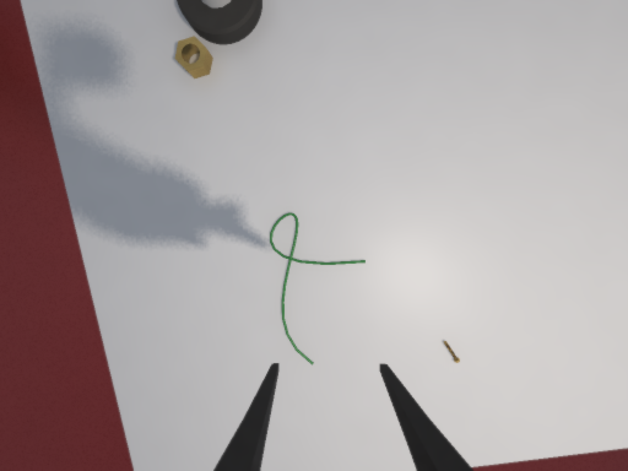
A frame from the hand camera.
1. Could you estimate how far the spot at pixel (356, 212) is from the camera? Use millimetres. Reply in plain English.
From where the picture was taken, the spot at pixel (356, 212) is about 306 millimetres away.
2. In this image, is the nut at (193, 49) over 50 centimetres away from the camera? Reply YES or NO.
NO.
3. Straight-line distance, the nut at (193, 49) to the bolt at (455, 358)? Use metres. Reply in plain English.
Straight-line distance, the nut at (193, 49) to the bolt at (455, 358): 0.475 metres.
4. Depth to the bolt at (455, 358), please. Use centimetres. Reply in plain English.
From the lens, the bolt at (455, 358) is about 31.4 centimetres away.
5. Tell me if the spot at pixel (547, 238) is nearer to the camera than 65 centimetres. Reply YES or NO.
YES.
